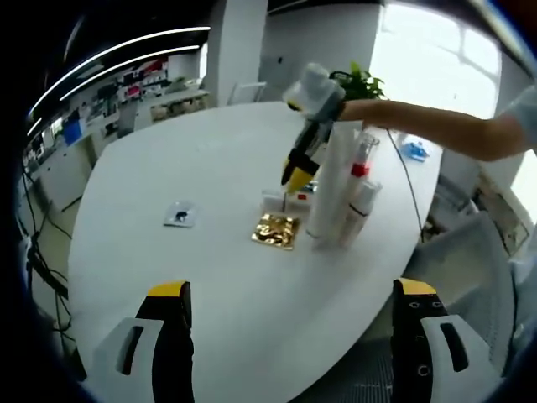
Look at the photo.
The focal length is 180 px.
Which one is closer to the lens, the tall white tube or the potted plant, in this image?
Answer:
tall white tube
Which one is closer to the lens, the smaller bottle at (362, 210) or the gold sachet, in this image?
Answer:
smaller bottle
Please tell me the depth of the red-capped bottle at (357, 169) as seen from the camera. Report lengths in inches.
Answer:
8.0
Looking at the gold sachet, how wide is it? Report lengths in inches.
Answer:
2.5
